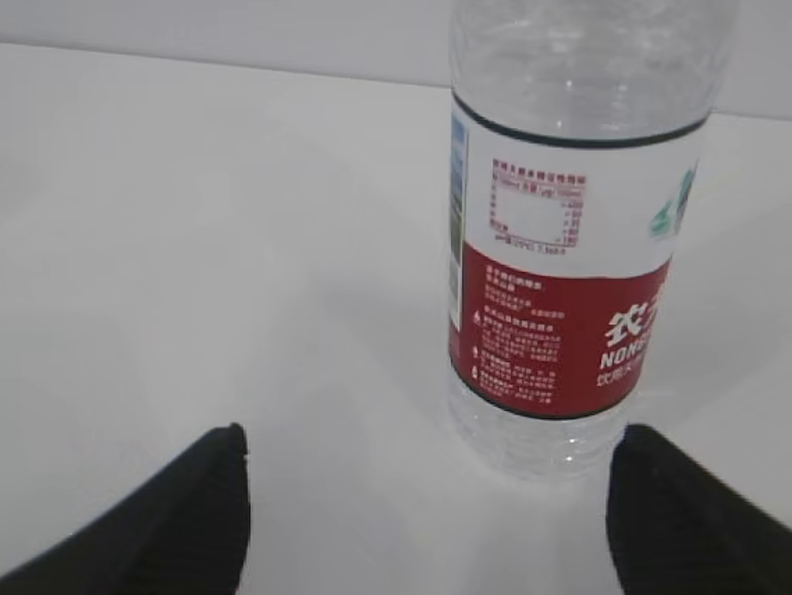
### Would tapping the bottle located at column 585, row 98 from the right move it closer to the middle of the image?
yes

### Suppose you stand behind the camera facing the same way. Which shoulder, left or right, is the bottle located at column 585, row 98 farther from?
left

